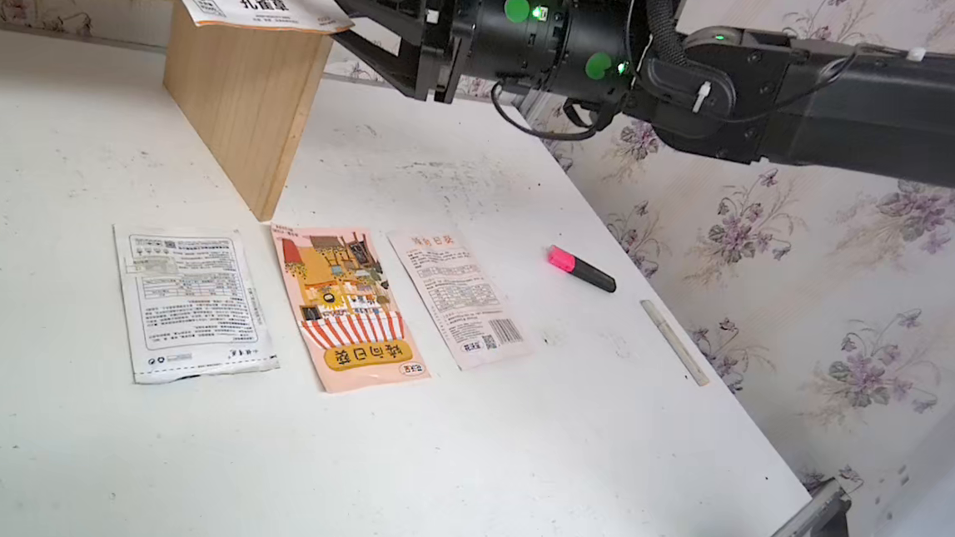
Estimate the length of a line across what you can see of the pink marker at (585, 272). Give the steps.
Actual span ~ 10.4 cm
Edge pixels: (549, 252), (615, 289)
Apparent span = sqrt((615 - 549)**2 + (289 - 252)**2) = 76 px
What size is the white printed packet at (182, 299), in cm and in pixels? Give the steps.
Actual span ~ 10.1 cm
Edge pixels: (125, 307), (254, 290)
Apparent span = sqrt((254 - 125)**2 + (307 - 290)**2) = 130 px
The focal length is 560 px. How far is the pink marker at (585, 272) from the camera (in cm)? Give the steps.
Depth = focal length * actual span / apparent span = 560 * 10.4 / 76 = 76.6 cm
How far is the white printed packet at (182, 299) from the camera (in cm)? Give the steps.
Depth = focal length * actual span / apparent span = 560 * 10.1 / 130 = 43.5 cm
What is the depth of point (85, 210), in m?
0.460
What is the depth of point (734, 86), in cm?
30.9
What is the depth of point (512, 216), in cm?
76.1
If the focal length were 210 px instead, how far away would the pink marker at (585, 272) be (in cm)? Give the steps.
Depth = focal length * actual span / apparent span = 210 * 10.4 / 76 = 28.7 cm
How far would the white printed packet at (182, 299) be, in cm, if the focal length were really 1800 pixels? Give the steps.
Depth = focal length * actual span / apparent span = 1800 * 10.1 / 130 = 139.8 cm
